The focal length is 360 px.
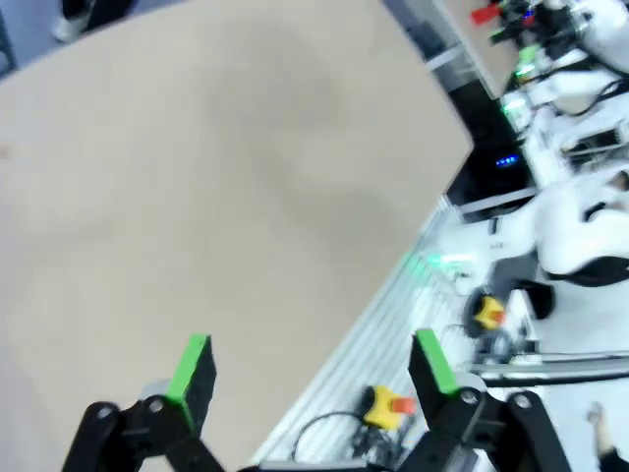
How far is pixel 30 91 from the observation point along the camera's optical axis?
31.4 centimetres

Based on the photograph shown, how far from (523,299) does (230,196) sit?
1.223 meters

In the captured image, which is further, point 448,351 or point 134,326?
point 448,351

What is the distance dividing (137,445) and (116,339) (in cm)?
30.8

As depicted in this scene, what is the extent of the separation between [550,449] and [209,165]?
18.16 inches

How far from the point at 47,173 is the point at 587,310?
336.2 cm

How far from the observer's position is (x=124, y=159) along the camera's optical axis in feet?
1.259

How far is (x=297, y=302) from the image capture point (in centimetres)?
49.6

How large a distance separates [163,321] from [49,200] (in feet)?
0.639

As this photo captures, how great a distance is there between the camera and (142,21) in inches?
16.42

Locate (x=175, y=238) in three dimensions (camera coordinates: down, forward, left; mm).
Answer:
(-4, 409, 167)

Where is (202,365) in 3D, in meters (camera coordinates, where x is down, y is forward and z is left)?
(0.046, 0.123, 0.041)

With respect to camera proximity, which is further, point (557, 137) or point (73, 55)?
point (557, 137)

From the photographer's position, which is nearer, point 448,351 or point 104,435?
point 104,435

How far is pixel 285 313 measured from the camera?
0.483 meters

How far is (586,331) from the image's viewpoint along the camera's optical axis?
2254 mm

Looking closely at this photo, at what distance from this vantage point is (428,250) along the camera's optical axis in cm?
92.8

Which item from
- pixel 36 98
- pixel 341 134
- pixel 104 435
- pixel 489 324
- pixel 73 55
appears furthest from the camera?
pixel 489 324

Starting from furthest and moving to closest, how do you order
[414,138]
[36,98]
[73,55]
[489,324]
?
[489,324] → [414,138] → [73,55] → [36,98]

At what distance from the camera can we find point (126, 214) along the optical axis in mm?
376

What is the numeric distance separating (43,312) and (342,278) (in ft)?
1.377

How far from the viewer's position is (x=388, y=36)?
2.605 ft

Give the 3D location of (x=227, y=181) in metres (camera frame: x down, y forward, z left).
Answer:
(-0.081, 0.464, 0.116)
